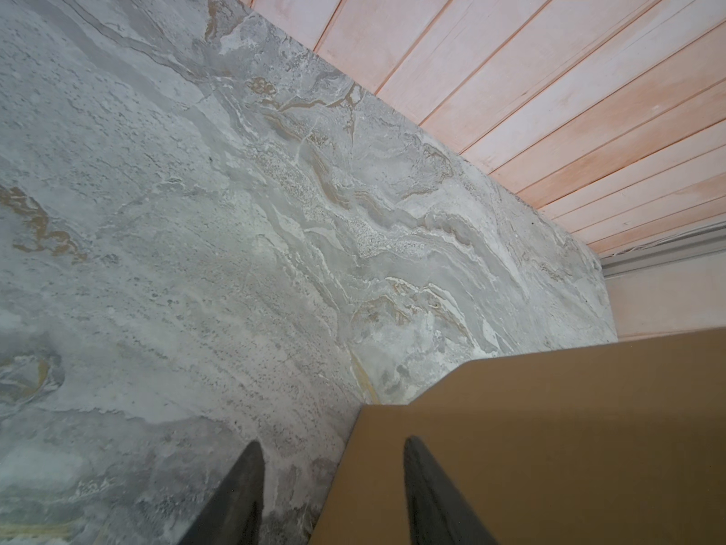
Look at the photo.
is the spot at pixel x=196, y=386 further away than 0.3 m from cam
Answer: Nope.
